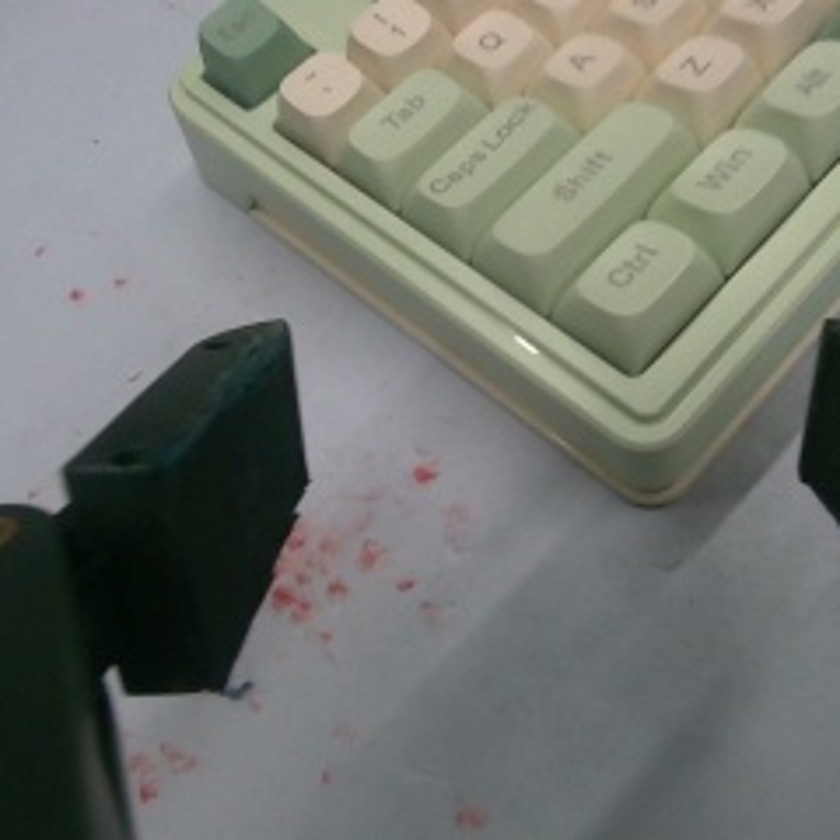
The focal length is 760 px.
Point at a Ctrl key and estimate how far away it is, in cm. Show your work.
Position in the image: (652, 281)
Endpoints: (589, 345), (690, 243)
Span in pixels = √((690 − 589)² + (345 − 243)²) = 144 px
True span ≈ 2.2 cm
Distance = focal length × true span / span in pixels = 760 × 2.2 / 144 = 11.6 cm
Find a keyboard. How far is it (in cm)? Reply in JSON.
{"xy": [610, 183], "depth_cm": 12.5}
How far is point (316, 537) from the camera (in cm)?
14.1
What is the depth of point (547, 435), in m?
0.137
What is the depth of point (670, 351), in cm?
11.7
